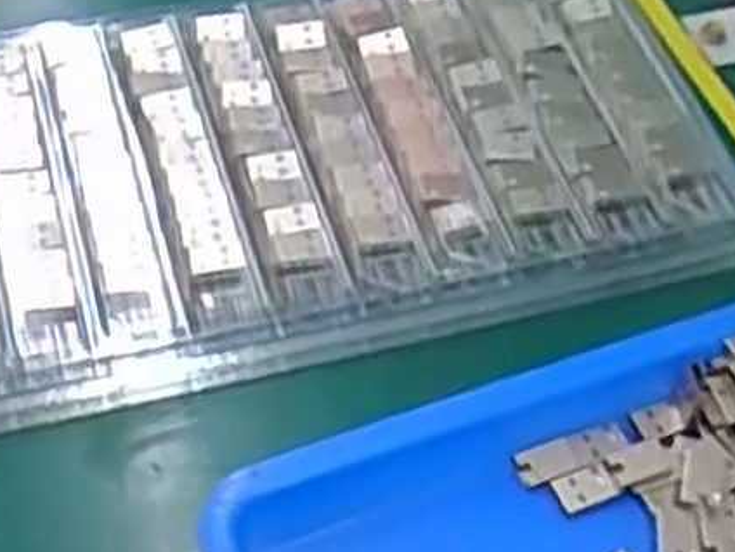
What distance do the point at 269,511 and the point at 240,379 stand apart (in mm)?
59

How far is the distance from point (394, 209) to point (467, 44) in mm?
87

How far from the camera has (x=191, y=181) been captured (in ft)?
1.470

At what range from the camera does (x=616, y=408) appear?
40.4 cm

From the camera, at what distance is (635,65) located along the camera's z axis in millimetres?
491

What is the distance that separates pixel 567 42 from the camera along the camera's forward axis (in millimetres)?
498

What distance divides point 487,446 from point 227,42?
0.192m

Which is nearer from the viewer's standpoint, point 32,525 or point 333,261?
point 32,525

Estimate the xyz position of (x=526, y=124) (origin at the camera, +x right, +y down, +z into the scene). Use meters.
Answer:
(0.057, -0.055, 0.471)

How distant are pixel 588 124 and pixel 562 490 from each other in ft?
0.481

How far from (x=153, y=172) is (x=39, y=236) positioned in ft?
0.160

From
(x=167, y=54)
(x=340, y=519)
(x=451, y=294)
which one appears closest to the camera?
(x=340, y=519)

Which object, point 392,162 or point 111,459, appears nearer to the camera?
point 111,459

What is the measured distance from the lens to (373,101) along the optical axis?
18.59 inches

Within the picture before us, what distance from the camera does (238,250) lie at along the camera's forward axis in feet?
1.408

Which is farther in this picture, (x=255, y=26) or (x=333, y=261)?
(x=255, y=26)

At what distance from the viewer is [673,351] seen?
402mm

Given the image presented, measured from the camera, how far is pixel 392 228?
0.439 metres

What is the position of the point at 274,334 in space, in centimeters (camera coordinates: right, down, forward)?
(-3.0, 1.9, 41.4)

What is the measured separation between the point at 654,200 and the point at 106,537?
0.217m

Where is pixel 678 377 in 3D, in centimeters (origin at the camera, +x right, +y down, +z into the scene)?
(9.7, 3.2, 40.6)

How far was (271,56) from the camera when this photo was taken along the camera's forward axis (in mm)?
486

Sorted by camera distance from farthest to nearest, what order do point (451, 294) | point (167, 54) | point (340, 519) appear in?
point (167, 54) → point (451, 294) → point (340, 519)
